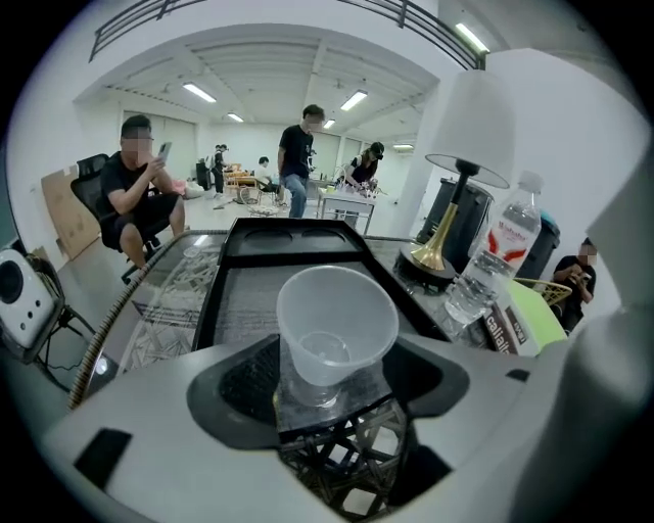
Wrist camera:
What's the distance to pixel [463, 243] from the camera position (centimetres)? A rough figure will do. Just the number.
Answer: 142
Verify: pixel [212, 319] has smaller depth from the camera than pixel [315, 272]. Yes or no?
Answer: no
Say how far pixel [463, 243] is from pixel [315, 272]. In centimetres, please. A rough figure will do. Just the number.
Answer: 205
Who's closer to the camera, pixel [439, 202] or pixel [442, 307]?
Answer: pixel [442, 307]
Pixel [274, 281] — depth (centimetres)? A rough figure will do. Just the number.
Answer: 19
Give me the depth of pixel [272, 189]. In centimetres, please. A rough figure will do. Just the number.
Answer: 308
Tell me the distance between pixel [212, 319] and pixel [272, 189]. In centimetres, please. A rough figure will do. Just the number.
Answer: 356
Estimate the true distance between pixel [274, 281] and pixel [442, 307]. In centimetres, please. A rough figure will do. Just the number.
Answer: 26
